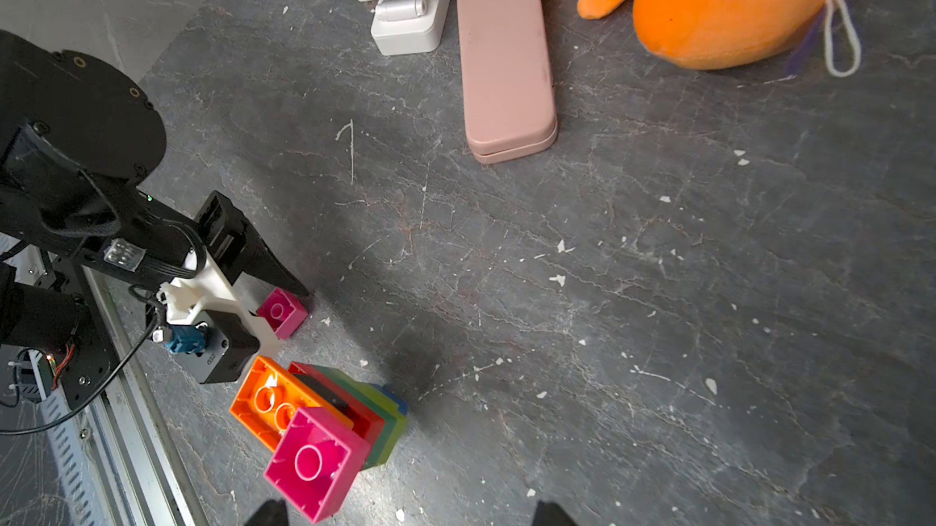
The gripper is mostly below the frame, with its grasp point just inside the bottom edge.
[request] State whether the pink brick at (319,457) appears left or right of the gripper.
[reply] Left
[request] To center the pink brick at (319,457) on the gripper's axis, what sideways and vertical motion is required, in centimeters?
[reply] 4.1 centimeters to the left, then 3.8 centimeters down
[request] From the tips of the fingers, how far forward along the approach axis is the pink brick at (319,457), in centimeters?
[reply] 5.3 centimeters
